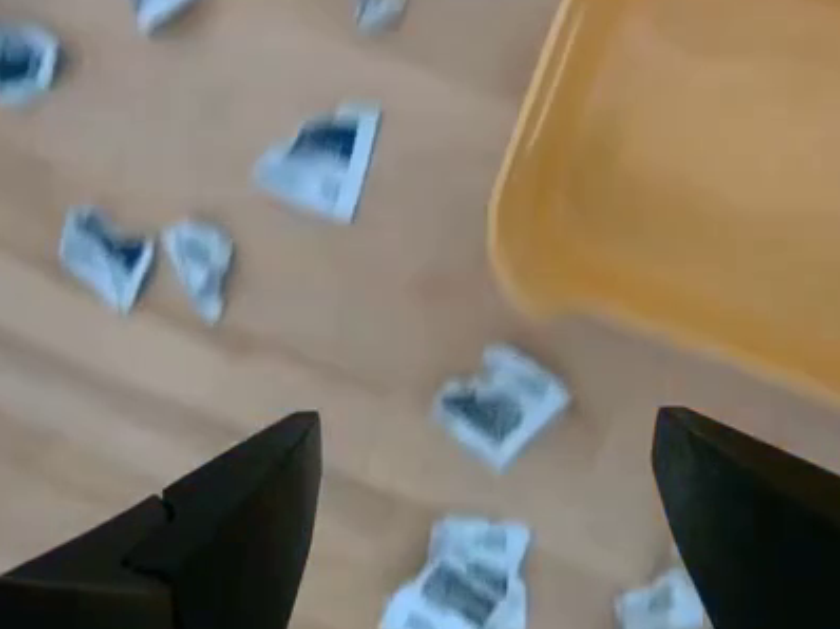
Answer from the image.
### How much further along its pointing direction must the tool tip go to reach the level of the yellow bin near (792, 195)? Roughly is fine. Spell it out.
One hundred sixty-eight millimetres.

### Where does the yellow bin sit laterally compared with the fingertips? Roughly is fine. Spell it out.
One hundred thirty-four millimetres to the right.

